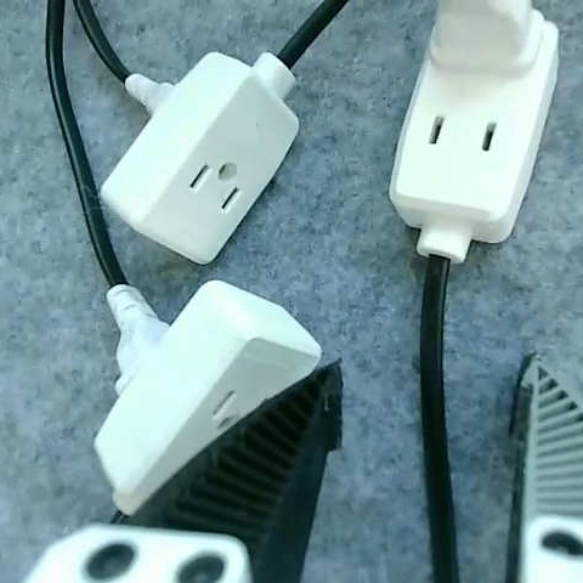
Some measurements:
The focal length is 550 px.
Query: What is the length of the three-hole socket at 204,159 at its widest or tallest, whichever is longer?
Result: 6.4 centimetres.
Query: Camera-to-two-slot socket at 476,135 range?
Result: 13.6 centimetres.
Query: Please estimate how far the two-slot socket at 476,135 lies from the three-hole socket at 204,159.
Result: 7.5 centimetres.
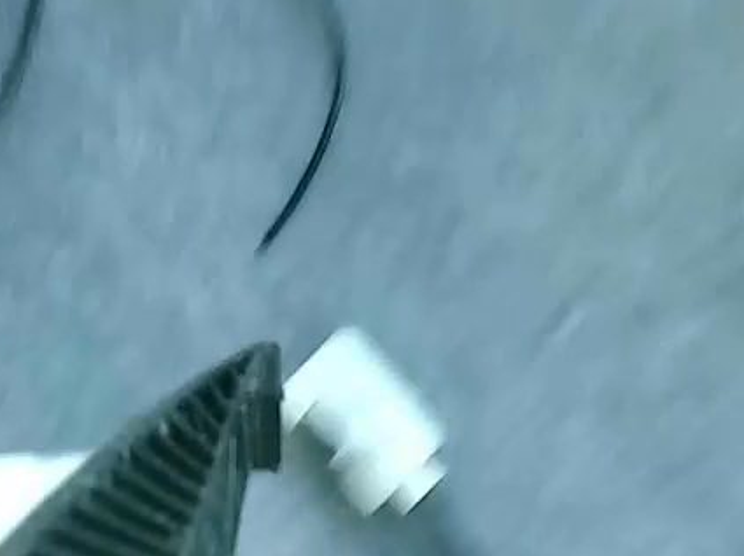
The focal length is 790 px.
Query: What is the length of the white plug at its widest or tallest, whichever is longer?
Result: 5.6 centimetres.
Query: Camera-to-white plug range?
Result: 24.7 centimetres.
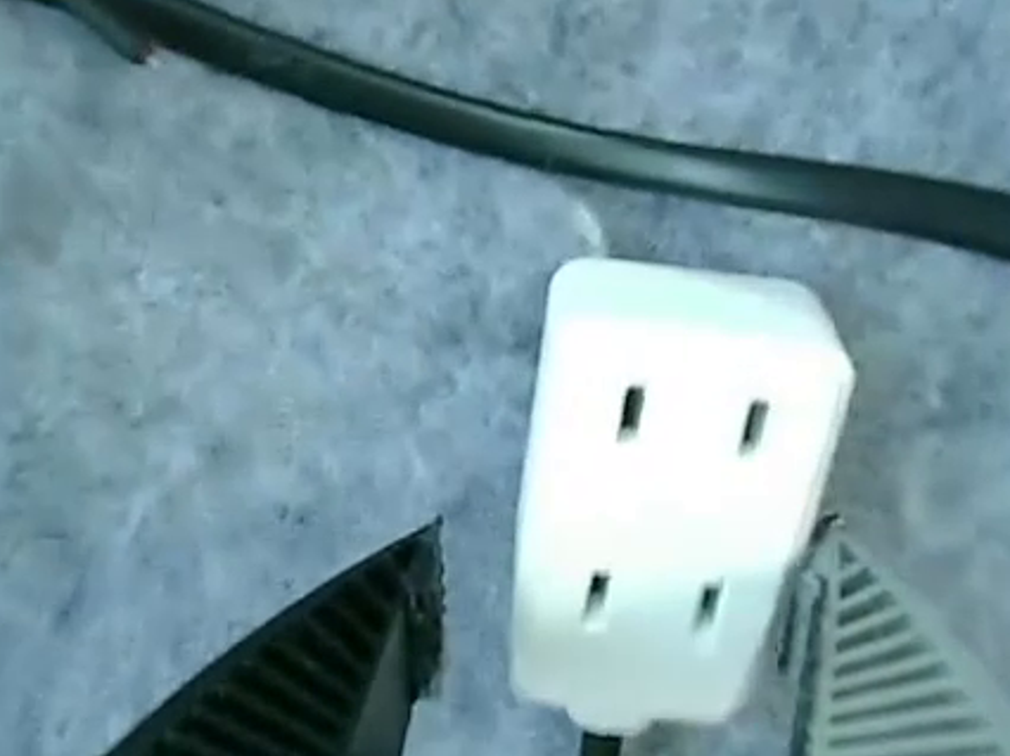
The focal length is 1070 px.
Query: What is the length of the socket at its widest or tallest, whichever is longer?
Result: 5.3 centimetres.
Query: Camera-to-socket range?
Result: 10.9 centimetres.
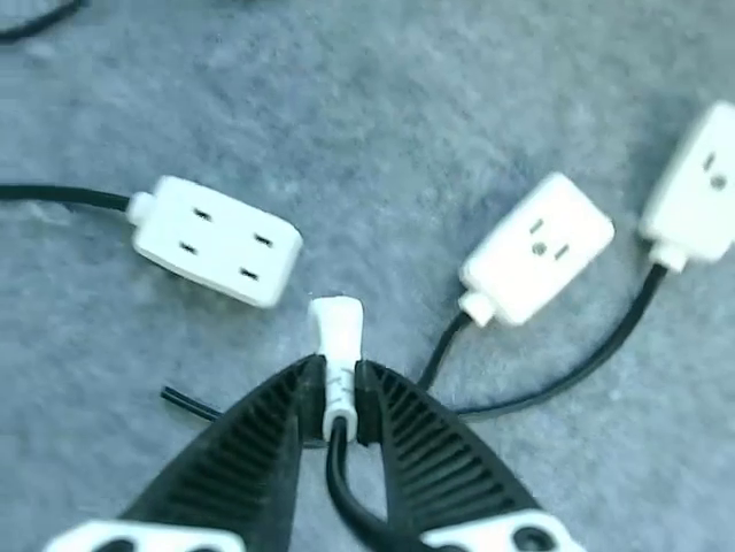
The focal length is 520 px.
Query: What is the length of the white two-socket outlet block at its widest or tallest, whichever is longer?
Result: 5.9 centimetres.
Query: Camera-to-small white plug range?
Result: 13.9 centimetres.
